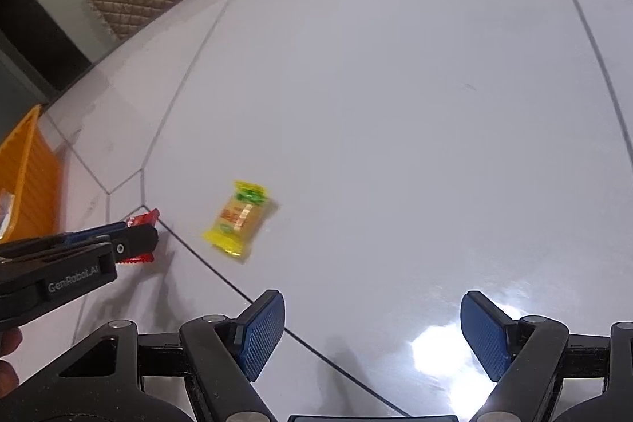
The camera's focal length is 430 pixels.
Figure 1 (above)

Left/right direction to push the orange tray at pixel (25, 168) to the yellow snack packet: right.
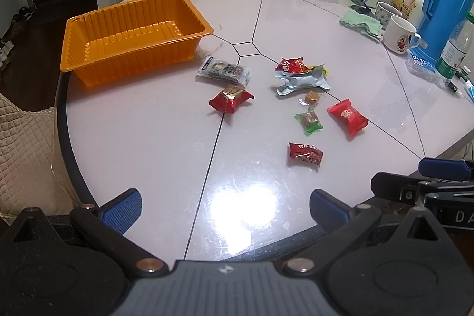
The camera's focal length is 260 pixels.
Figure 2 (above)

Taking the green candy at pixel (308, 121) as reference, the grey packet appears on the left side in the photo.
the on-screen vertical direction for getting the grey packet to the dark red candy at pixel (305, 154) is down
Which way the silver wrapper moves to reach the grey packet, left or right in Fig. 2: left.
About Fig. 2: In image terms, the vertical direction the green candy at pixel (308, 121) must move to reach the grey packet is up.
